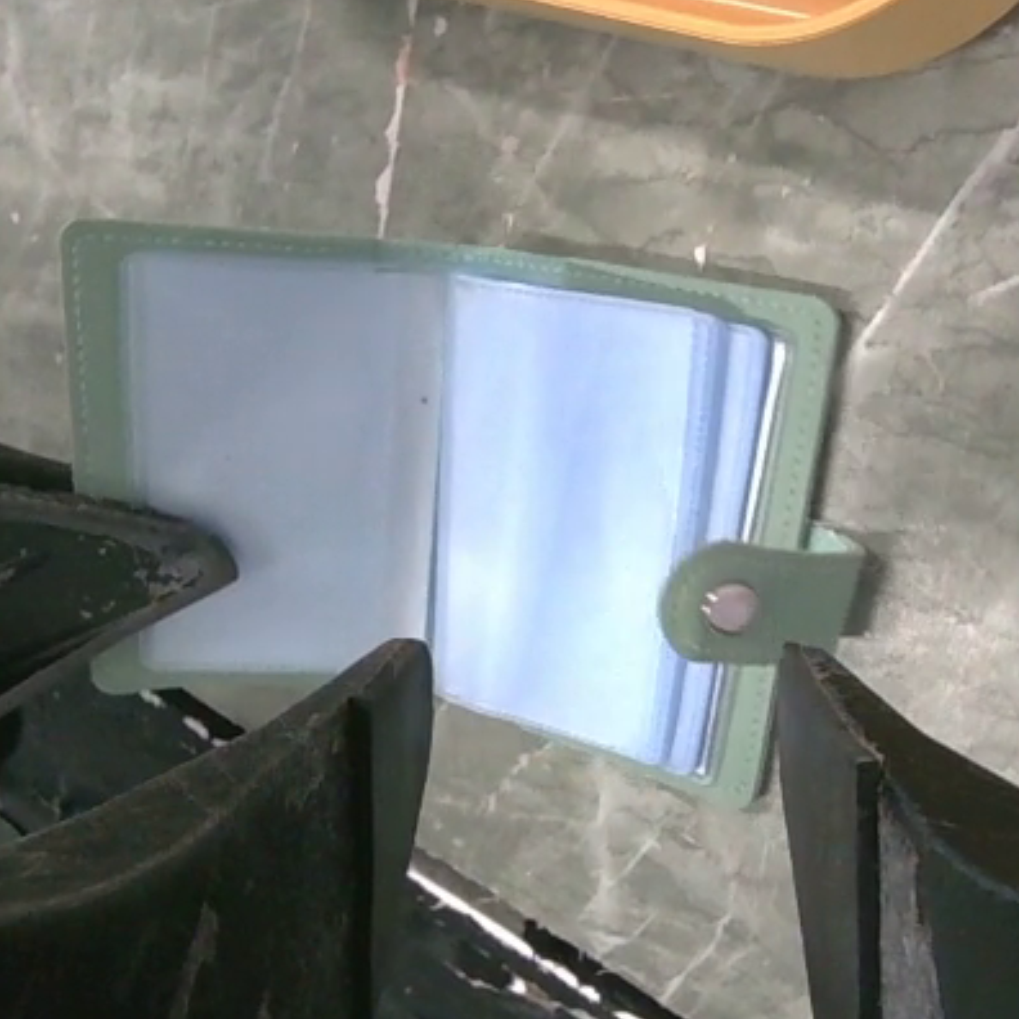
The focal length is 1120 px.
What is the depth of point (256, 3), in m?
0.268
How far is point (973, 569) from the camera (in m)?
0.199
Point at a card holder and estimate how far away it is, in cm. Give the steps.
Position in the image: (477, 433)
Edges: (76, 444), (854, 562)
Apparent size = sqrt((854 - 76)^2 + (562 - 444)^2) = 787 px
True size: about 15.5 cm
Depth = focal length * true size / apparent size = 1120 * 15.5 / 787 = 22.1 cm
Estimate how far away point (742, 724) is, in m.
0.229
